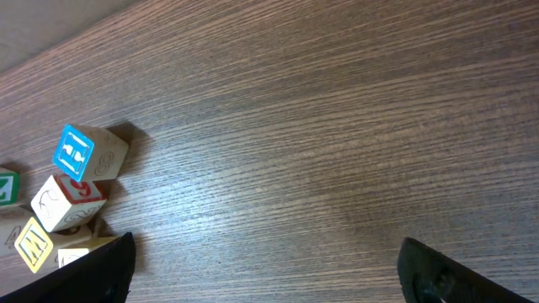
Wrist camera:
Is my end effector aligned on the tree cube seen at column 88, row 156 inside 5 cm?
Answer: No
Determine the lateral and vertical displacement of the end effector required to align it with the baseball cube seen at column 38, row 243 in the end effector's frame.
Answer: 16 cm left, then 7 cm down
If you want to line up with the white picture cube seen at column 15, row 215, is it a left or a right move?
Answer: Left
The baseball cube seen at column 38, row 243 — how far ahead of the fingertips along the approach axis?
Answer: About 7 cm
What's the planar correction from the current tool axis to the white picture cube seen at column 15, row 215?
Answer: 21 cm left, then 7 cm down
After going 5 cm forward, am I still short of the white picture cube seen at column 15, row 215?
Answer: Yes
